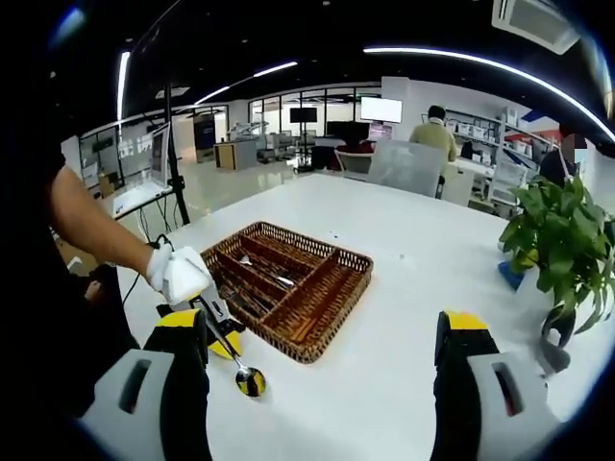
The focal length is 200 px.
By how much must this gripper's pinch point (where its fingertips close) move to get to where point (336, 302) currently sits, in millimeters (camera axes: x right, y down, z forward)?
(26, 99, 254)

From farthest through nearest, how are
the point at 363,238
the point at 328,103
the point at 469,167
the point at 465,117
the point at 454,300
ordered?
the point at 328,103
the point at 465,117
the point at 469,167
the point at 363,238
the point at 454,300

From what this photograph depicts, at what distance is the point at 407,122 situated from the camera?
169.37 inches

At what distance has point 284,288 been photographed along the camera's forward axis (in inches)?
15.78

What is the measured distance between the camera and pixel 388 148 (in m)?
1.13

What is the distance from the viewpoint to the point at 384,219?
0.75m

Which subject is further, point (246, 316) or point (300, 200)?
point (300, 200)

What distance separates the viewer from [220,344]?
247mm

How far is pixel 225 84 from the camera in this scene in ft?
14.41

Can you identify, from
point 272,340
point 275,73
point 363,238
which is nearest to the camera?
point 272,340

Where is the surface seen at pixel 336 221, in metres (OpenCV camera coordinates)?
(0.067, -0.012, 0.714)

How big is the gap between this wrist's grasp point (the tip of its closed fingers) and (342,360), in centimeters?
21.7

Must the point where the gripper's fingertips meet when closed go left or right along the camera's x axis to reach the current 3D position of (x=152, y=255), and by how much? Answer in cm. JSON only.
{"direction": "left", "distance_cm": 21.0}

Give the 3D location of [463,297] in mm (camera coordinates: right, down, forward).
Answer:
(349, 174, 370)

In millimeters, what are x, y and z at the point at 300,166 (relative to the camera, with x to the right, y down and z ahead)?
(-427, -1414, 4785)

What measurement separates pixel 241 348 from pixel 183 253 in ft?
0.62

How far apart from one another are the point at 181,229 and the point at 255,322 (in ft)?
1.86

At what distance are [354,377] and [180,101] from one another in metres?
7.69

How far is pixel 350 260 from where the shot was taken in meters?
0.46

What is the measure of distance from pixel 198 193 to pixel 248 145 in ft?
7.03

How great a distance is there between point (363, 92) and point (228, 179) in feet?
14.60

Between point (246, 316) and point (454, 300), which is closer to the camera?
point (246, 316)

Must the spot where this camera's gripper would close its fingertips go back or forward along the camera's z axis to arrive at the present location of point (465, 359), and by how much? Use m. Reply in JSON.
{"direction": "back", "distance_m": 0.080}

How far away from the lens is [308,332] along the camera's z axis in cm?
31.3

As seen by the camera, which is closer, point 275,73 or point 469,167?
point 469,167

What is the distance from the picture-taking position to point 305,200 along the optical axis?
90.5cm

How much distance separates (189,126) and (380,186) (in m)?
6.82
